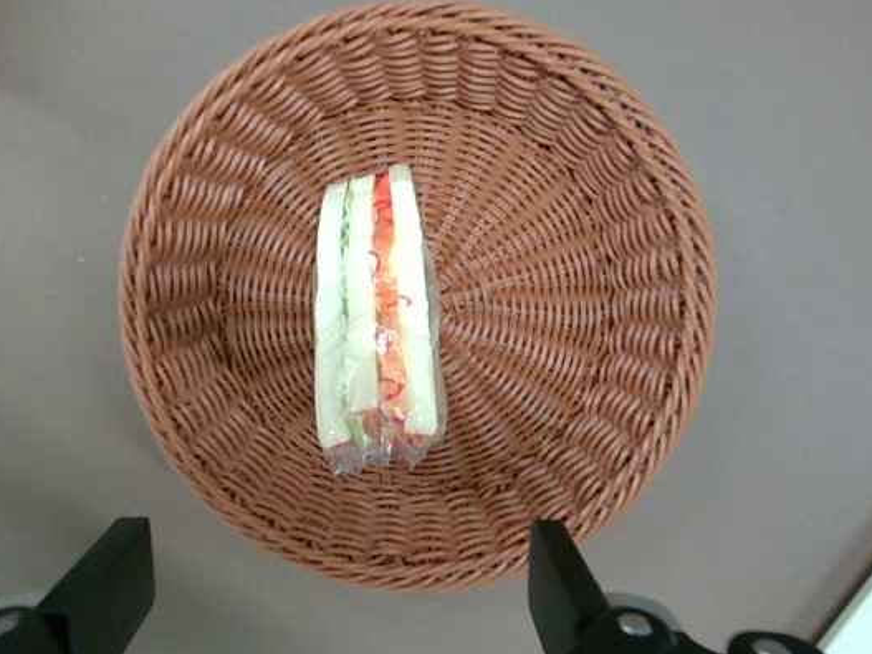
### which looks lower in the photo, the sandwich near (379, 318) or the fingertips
the fingertips

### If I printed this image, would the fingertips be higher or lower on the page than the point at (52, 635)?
higher

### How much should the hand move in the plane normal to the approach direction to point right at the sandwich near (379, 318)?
right by 0.7 centimeters, then up by 3.7 centimeters

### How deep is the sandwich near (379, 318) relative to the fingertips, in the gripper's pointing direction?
10.4 centimeters

